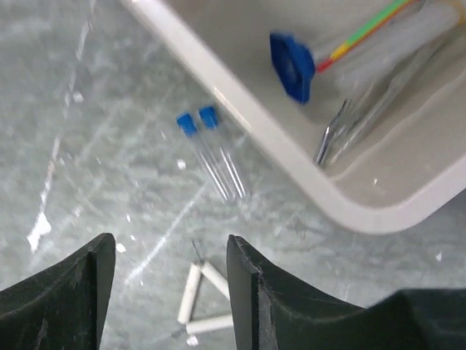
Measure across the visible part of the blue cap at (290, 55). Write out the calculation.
True size ≈ 4.9 cm
Opposite edges: (279, 32), (309, 95)
Size in pixels = √((309 - 279)² + (95 - 32)²) = 70 px
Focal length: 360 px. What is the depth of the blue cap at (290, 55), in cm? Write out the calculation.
Depth = focal length · true size / size in pixels = 360 · 4.9 / 70 = 25.2 cm
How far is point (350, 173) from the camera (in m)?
0.292
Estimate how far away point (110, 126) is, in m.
0.324
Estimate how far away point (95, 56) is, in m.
0.320
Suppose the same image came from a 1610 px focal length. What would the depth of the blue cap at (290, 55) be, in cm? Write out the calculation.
Depth = focal length · true size / size in pixels = 1610 · 4.9 / 70 = 112.7 cm
